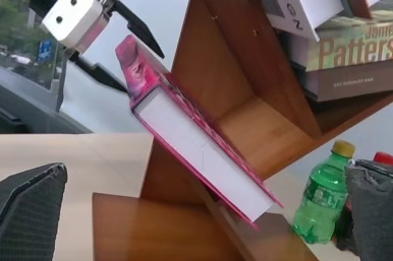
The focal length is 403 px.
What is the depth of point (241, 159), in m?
0.409
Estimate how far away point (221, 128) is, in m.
0.519
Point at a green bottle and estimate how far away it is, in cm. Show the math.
Position in the image: (324, 206)
Edge pixels: (308, 242), (344, 140)
Size in pixels = sqrt((344 - 308)^2 + (242 - 140)^2) = 108 px
Real size: about 15.4 cm
Depth = focal length * real size / size in pixels = 403 * 15.4 / 108 = 57.5 cm
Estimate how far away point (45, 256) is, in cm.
8.7
